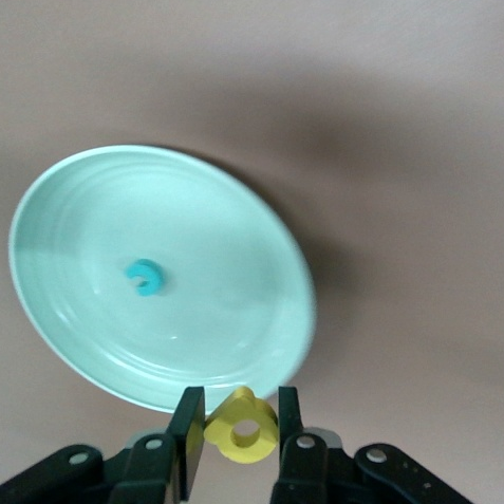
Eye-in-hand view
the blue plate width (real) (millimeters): 193
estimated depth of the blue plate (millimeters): 268
